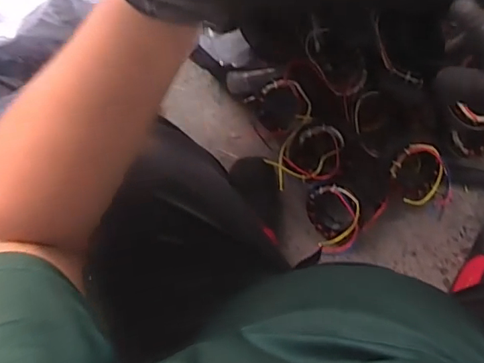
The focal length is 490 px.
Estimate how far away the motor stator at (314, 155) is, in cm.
85.2
